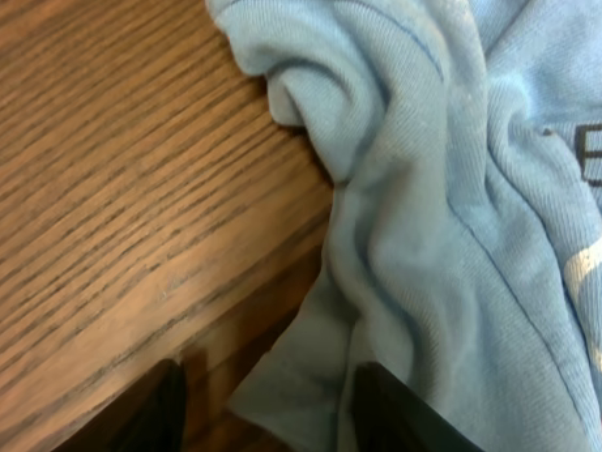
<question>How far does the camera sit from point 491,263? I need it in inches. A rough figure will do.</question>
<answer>4 inches</answer>
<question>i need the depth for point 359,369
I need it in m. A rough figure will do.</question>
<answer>0.09 meters</answer>
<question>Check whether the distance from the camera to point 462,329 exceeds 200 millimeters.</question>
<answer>no</answer>
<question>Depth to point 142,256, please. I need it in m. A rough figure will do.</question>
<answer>0.11 meters</answer>
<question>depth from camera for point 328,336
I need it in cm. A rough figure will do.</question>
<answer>11 centimeters</answer>
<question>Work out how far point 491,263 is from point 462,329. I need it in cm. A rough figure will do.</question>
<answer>2 centimeters</answer>
